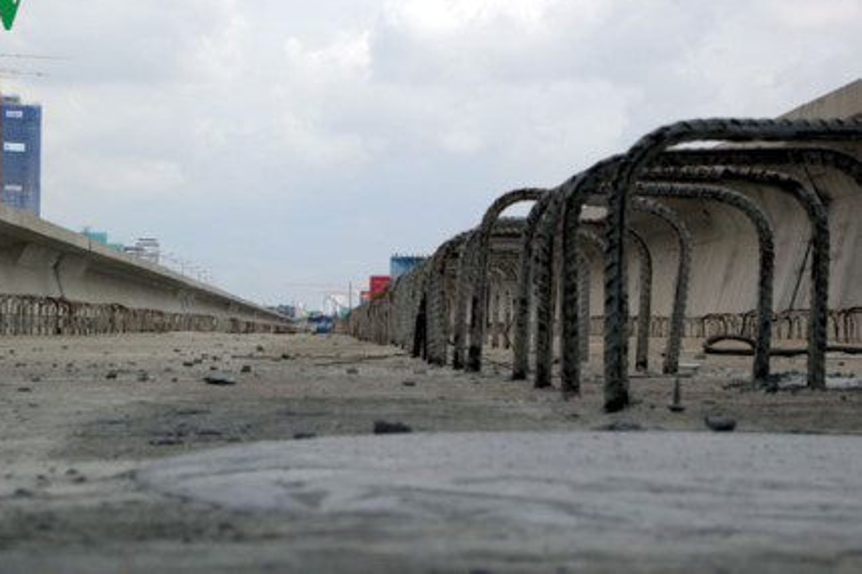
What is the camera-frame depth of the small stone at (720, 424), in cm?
453.9
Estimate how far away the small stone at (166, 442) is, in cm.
431.2
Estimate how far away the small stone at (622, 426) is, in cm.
448.2
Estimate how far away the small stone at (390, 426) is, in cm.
433.2
